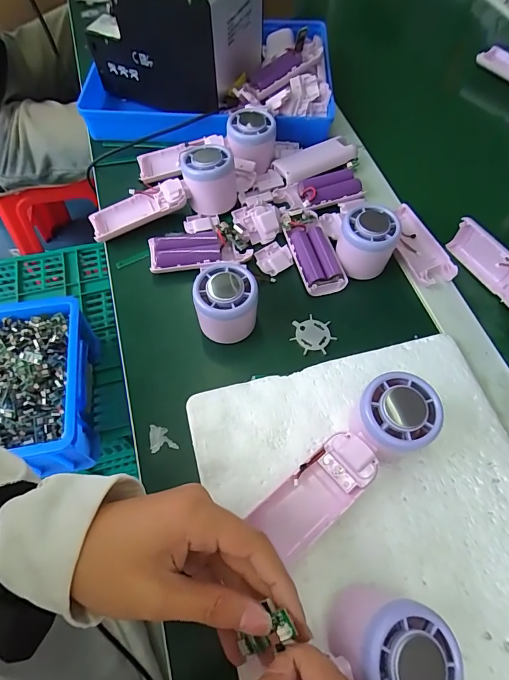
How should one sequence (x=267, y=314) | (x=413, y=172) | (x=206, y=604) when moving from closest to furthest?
(x=206, y=604) → (x=267, y=314) → (x=413, y=172)

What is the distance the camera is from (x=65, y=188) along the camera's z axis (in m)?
0.898

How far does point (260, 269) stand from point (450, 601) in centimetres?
31.5

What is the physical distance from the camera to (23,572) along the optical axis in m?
0.214

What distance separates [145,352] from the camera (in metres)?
0.384

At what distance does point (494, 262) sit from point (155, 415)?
1.160 feet

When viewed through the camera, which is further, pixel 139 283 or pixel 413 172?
pixel 413 172

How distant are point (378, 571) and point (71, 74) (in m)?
1.216

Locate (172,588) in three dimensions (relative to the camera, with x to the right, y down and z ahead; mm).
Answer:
(-44, 133, 211)

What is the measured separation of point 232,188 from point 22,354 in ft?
1.401

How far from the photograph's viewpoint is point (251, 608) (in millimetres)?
215

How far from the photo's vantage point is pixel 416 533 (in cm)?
28.8

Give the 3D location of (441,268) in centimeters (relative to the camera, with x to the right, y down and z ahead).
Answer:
(19.2, -7.3, 40.5)

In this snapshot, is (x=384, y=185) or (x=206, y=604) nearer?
(x=206, y=604)

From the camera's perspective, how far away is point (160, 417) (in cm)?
33.8

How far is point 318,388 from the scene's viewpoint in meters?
0.339

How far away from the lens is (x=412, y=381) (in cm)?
28.5

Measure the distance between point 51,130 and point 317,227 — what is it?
1.908ft

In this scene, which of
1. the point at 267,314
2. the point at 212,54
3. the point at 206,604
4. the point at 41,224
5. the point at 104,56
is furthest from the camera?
the point at 41,224

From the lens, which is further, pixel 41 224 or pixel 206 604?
pixel 41 224

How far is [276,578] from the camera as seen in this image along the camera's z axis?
21.8cm

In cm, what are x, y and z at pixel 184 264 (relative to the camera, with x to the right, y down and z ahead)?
(-7.1, -7.6, 40.0)

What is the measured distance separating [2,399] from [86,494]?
450mm
